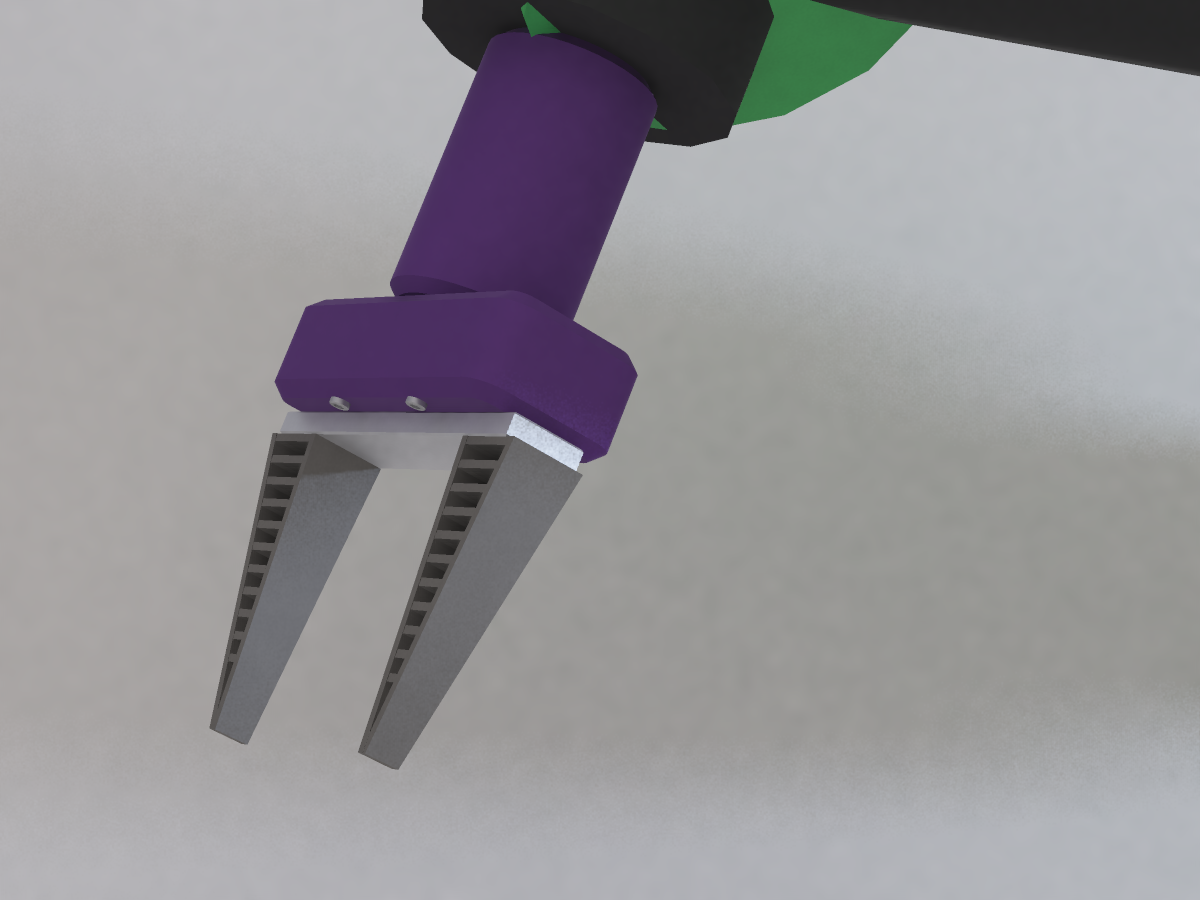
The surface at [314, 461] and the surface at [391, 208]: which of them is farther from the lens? That's the surface at [391, 208].
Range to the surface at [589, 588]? Roughly 964mm.
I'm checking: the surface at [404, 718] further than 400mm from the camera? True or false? true
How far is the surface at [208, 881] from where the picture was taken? Approximately 910mm.
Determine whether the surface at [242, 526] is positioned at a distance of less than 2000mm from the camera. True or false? true
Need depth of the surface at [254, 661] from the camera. I'd estimate 815mm.
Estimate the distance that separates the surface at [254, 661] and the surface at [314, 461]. About 50mm apart.
